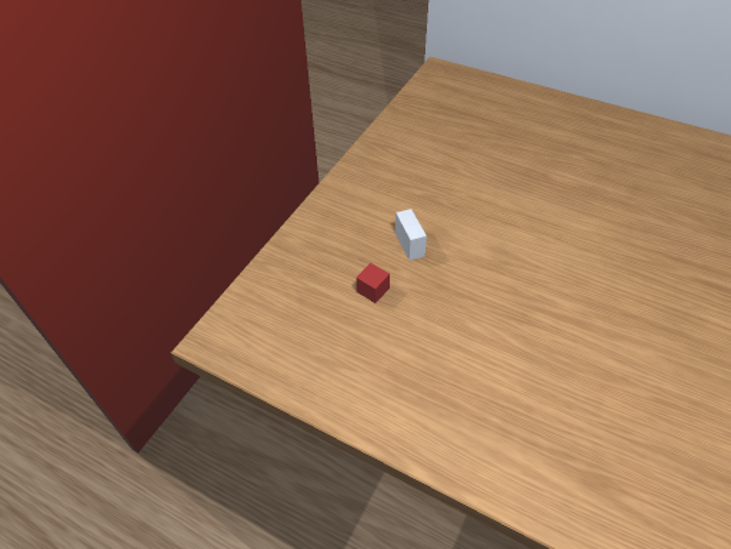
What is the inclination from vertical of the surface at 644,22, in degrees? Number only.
0
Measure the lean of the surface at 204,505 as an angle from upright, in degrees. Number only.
90
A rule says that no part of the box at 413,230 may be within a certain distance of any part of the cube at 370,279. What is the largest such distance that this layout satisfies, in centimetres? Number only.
6
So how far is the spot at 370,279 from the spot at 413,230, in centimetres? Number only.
10
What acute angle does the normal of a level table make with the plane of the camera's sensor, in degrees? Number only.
50
